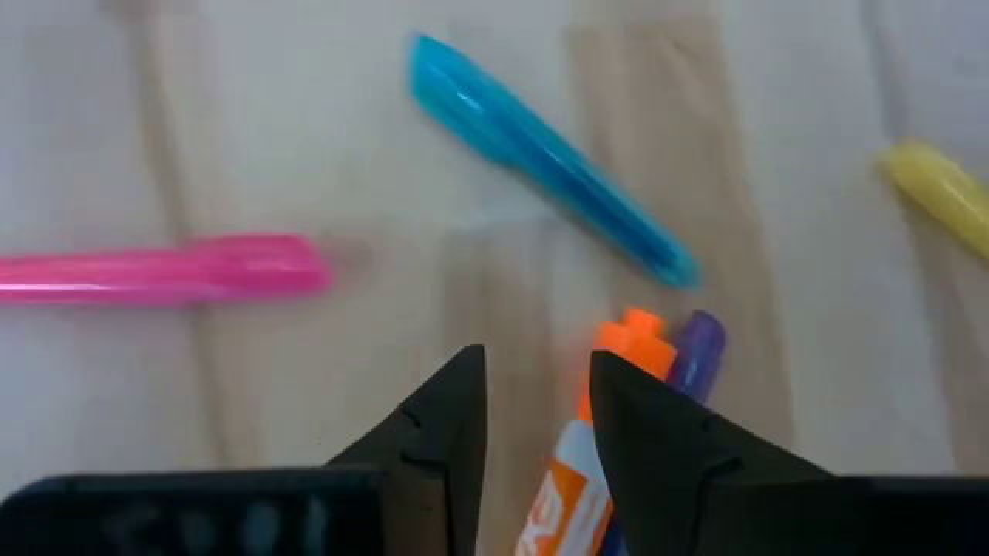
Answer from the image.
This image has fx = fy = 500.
left or right: which way does the yellow marker at (929, 176) go to reach the orange marker at (572, 508)?
Left.
In image coordinates, must the orange marker at (572, 508) move up or down to reach the yellow marker at (929, 176)?
Up.
Would the fingertips end up short of the yellow marker at (929, 176) if the gripper moved forward exactly 3 inches? Reply YES or NO.
NO.
